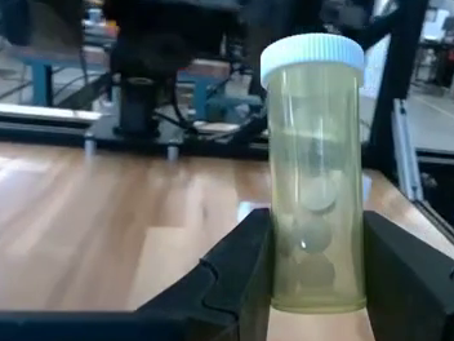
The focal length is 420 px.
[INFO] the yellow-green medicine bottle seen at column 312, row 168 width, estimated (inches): 0.8
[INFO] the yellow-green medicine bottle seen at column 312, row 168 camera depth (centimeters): 9.5
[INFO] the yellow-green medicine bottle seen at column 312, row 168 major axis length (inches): 2.4
